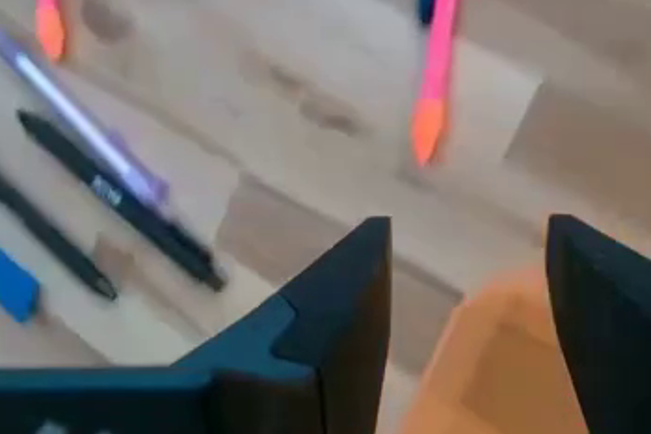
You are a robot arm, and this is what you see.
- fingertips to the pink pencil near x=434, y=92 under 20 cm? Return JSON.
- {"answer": true}
